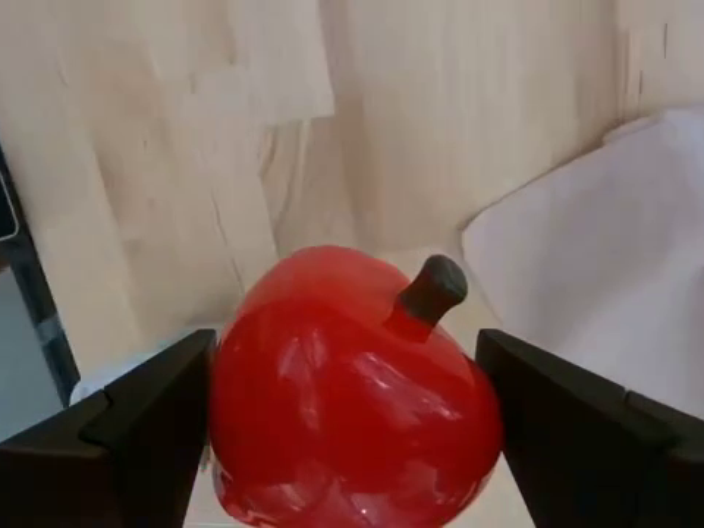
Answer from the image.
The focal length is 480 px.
Prompt: In this image, is point (156, 313) over 370 millimeters away from the camera? Format: JSON
Response: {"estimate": false}

Prompt: In this image, is the red apple seen at (351, 389) over 38 millimeters away from the camera? Format: JSON
Response: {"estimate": true}

Prompt: In this image, is point (628, 141) over 400 millimeters away from the camera? Format: JSON
Response: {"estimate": false}

Prompt: In this image, is point (235, 33) over 100 millimeters away from the camera? Format: JSON
Response: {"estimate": true}

Prompt: In this image, is point (701, 55) over 100 millimeters away from the camera? Format: JSON
Response: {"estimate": true}

